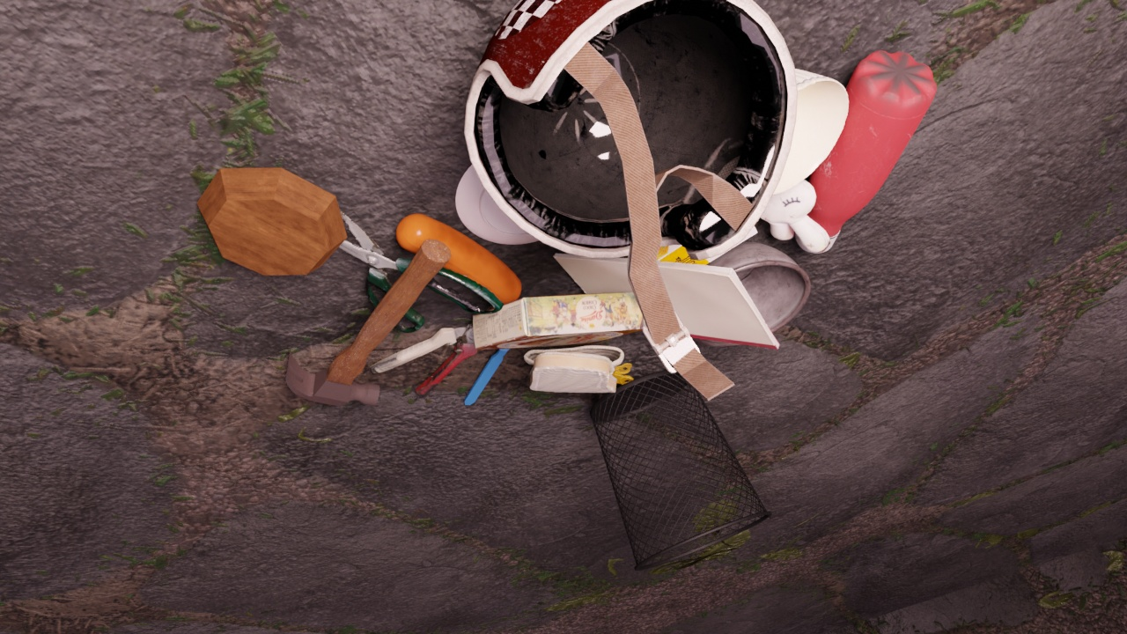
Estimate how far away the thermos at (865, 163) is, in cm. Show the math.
Edge pixels: (931, 69), (823, 251)
Physical size across the line of sight ≈ 21.2 cm
Size in pixels = √((931 - 823)² + (251 - 69)²) = 212 px
Focal length ≈ 810 px
Depth = focal length × physical size / size in pixels = 810 × 21.2 / 212 = 81.0 cm
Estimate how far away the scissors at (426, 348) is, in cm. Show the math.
Edge pixels: (378, 372), (469, 325)
Physical size across the line of sight ≈ 12.1 cm
Size in pixels = √((469 - 378)² + (372 - 325)²) = 102 px
Depth = focal length × physical size / size in pixels = 810 × 12.1 / 102 = 96.1 cm
